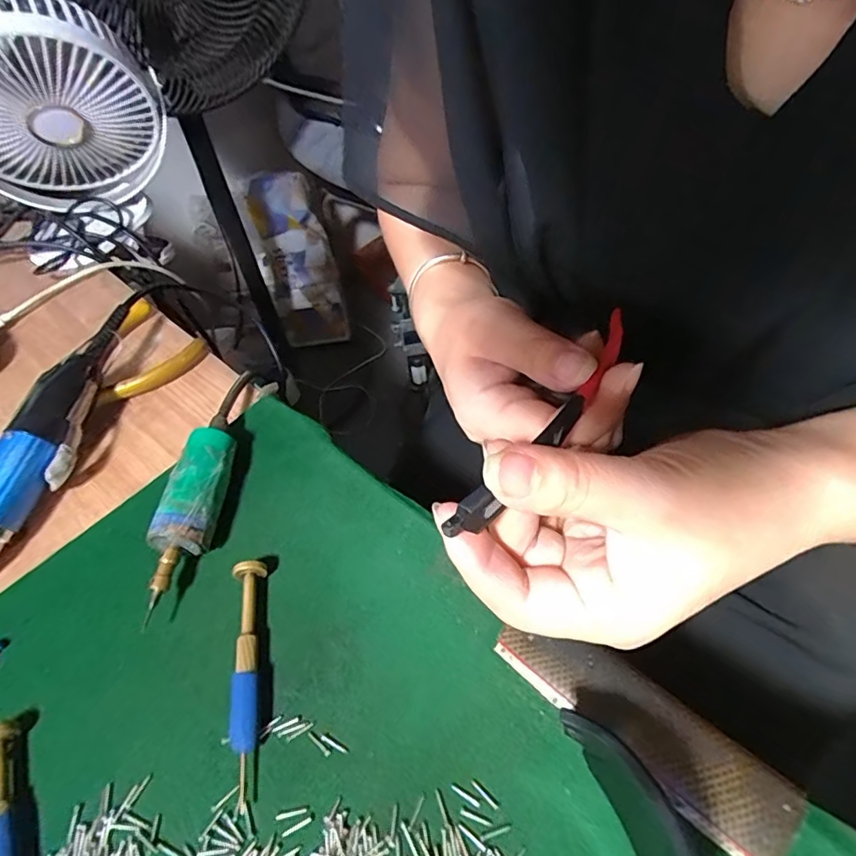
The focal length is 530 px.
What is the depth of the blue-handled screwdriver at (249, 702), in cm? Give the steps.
Edge pixels: (250, 560), (243, 815)
Actual size parallel to the image plane ≈ 11.1 cm
Apparent size = √((250 − 243)² + (815 − 560)²) = 255 px
Depth = focal length × actual size / apparent size = 530 × 11.1 / 255 = 23.1 cm
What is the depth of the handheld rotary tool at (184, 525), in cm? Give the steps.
Edge pixels: (222, 429), (144, 626)
Actual size parallel to the image plane ≈ 10.8 cm
Apparent size = √((222 − 144)² + (626 − 429)²) = 212 px
Depth = focal length × actual size / apparent size = 530 × 10.8 / 212 = 27.0 cm
